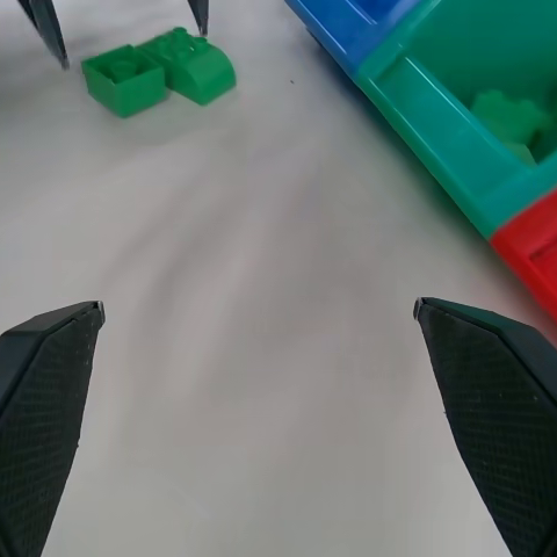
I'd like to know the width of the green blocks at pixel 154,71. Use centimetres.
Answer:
4.2 centimetres.
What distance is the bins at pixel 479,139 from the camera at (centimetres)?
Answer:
18.9 centimetres.
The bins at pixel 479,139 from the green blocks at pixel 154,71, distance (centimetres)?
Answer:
16.4 centimetres.
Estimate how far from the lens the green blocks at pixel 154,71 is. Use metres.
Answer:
0.243 metres.
